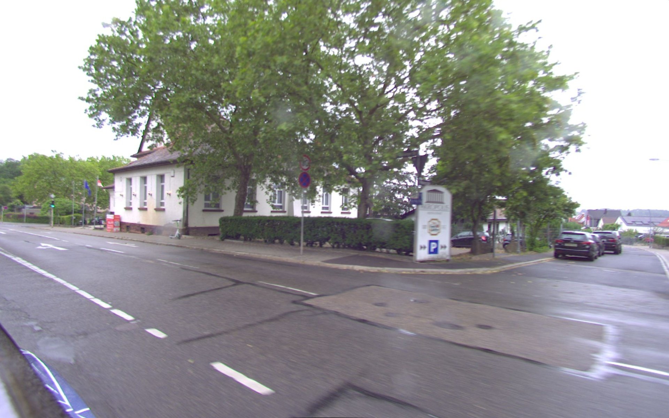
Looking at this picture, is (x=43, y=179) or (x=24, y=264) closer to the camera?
(x=24, y=264)

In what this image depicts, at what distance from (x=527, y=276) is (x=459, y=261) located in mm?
2561

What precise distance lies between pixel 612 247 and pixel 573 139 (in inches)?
926

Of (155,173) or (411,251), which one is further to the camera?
(155,173)

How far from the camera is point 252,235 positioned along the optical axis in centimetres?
1737

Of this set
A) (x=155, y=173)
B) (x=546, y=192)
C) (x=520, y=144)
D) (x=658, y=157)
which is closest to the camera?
(x=520, y=144)

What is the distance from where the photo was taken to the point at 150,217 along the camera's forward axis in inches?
1027

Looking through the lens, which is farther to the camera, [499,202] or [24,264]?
[499,202]

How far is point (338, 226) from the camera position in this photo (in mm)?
13879

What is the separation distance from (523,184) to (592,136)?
4.96 m

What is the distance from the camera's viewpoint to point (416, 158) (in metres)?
11.5

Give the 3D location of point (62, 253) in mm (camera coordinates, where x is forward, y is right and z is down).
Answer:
(14048, -10801, 1775)

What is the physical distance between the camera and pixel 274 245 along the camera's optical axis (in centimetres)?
1644

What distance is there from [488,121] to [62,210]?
55.5 meters

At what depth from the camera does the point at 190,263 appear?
37.8ft

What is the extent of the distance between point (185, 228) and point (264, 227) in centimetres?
893

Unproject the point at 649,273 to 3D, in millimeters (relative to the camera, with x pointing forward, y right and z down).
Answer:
(13579, 12501, 2489)

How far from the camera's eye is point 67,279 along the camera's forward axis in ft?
26.3

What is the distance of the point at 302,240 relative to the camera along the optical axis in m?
15.0

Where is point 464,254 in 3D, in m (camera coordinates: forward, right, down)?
(15.00, 5.83, 1.94)

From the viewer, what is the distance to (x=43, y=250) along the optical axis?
14948mm

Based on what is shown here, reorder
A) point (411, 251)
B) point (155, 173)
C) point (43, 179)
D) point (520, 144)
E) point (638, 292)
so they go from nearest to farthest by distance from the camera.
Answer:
1. point (638, 292)
2. point (520, 144)
3. point (411, 251)
4. point (155, 173)
5. point (43, 179)

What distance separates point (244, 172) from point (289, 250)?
6812mm
